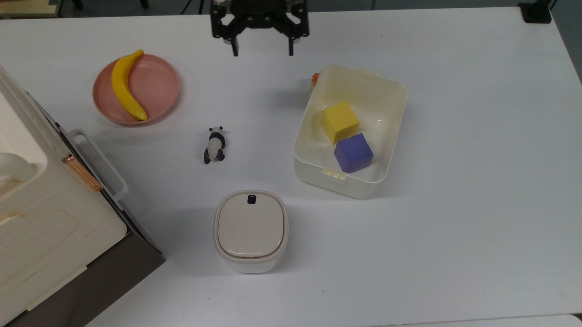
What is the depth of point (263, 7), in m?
0.55
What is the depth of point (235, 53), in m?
0.67
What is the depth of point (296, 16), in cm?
59.9
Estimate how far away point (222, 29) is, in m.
0.64
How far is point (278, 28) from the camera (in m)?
0.61
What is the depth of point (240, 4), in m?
0.56
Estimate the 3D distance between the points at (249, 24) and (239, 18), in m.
0.02
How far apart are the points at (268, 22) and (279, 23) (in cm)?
1.8
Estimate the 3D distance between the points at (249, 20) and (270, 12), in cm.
3.3
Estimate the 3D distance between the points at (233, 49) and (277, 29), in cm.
8.9
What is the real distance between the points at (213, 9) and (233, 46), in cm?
7.8
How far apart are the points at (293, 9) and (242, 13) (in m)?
0.08
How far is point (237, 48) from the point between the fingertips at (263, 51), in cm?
4.4
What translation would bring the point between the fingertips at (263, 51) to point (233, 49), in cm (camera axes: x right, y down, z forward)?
-4.8, 0.2, -1.8
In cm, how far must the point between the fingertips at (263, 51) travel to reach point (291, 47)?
5.2
